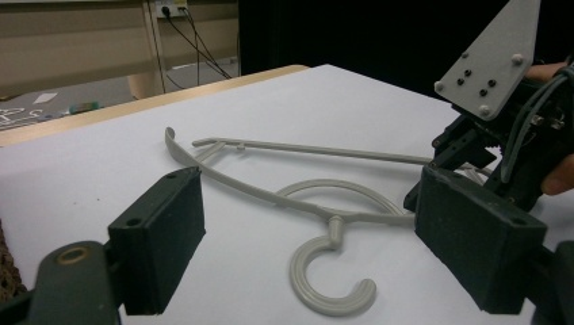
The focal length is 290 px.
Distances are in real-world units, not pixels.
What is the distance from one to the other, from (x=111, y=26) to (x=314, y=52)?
95.6 centimetres

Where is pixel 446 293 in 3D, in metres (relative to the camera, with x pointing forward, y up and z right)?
(0.216, -0.097, 0.118)

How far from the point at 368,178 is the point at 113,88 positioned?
88.57 inches

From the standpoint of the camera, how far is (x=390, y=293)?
214 mm

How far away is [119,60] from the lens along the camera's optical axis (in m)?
1.452

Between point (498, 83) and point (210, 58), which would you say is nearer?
point (498, 83)

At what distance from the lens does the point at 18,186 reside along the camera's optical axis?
0.944ft

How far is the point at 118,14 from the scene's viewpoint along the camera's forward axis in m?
1.353

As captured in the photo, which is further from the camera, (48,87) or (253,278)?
(48,87)

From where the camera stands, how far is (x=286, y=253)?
0.784 feet

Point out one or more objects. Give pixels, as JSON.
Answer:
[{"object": "hanger", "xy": [271, 197]}]

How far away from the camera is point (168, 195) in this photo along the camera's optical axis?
0.078 meters

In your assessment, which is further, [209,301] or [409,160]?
[409,160]

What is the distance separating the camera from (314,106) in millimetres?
484

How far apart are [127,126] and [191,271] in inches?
10.46

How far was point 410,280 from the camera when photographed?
0.223 meters

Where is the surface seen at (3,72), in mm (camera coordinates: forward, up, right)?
(1204, 372, -1169)

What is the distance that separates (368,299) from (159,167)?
25.1cm
